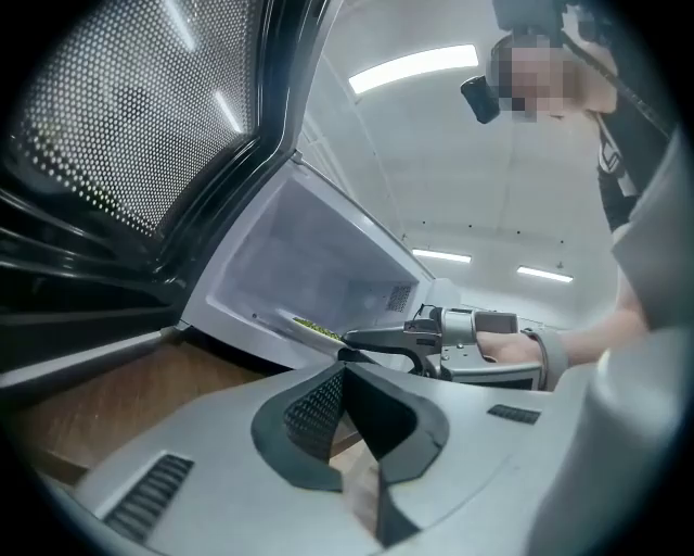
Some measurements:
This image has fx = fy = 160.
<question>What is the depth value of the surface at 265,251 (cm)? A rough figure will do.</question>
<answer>40 cm</answer>
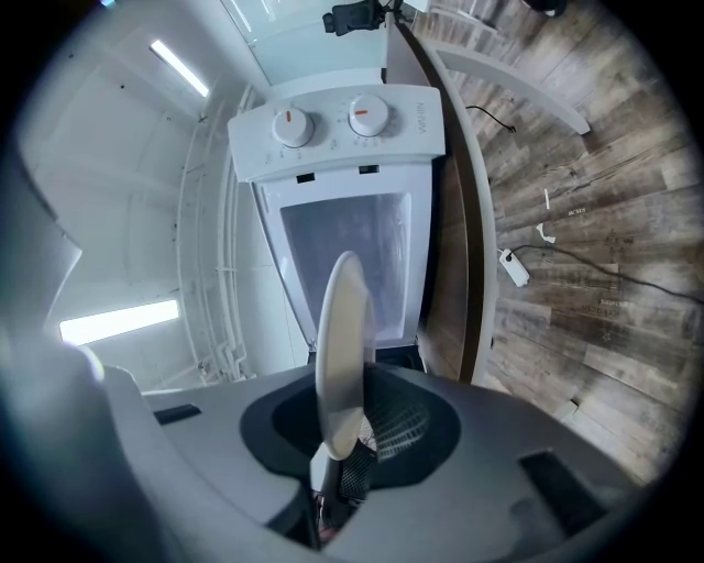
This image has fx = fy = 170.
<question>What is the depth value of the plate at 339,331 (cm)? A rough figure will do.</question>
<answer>9 cm</answer>
